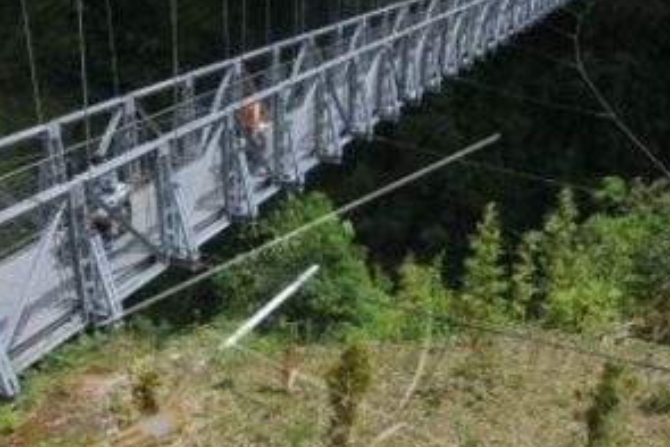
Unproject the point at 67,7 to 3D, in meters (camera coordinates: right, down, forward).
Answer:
(-7.08, -5.63, 25.94)

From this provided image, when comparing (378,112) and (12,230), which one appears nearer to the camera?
(12,230)

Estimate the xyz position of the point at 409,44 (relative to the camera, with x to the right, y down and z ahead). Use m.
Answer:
(0.99, -2.36, 13.23)

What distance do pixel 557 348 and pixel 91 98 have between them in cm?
2197

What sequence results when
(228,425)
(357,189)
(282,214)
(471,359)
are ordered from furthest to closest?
(357,189), (282,214), (471,359), (228,425)

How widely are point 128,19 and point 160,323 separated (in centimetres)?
1858

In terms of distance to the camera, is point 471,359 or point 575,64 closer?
point 471,359

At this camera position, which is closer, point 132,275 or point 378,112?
point 132,275

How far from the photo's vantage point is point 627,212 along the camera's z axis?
11.6 metres

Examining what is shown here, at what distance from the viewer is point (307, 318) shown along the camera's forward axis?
343 inches

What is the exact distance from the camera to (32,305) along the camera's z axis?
6.24 meters

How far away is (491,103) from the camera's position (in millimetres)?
26709

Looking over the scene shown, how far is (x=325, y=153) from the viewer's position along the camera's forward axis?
412 inches

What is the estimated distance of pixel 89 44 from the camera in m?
26.0

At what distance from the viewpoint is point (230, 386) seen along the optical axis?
22.2ft

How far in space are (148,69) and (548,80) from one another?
11343 mm

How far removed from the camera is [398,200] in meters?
22.4

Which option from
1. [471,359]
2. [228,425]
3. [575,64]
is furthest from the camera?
[575,64]

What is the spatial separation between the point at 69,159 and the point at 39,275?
2948mm

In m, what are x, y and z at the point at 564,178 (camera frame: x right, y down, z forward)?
(5.95, -1.13, 25.63)

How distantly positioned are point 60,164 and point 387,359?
3.01m

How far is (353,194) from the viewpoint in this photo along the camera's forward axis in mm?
22567

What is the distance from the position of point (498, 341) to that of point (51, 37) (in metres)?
21.6
